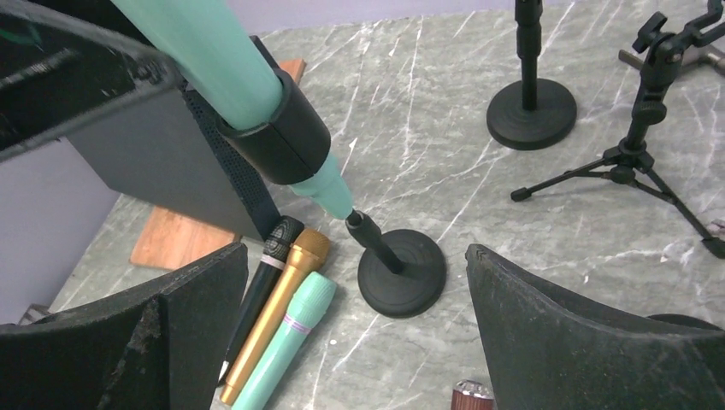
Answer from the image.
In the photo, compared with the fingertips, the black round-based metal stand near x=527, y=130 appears higher.
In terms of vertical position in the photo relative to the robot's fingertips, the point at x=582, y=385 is further down.
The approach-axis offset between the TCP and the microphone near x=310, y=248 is 180 millimetres.
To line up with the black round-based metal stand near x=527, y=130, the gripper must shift right.
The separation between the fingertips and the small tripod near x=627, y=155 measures 331 millimetres.
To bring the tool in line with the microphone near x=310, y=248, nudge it left.
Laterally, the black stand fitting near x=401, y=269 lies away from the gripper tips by 43 millimetres to the right.
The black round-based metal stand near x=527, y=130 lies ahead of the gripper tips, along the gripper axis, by 290 millimetres.
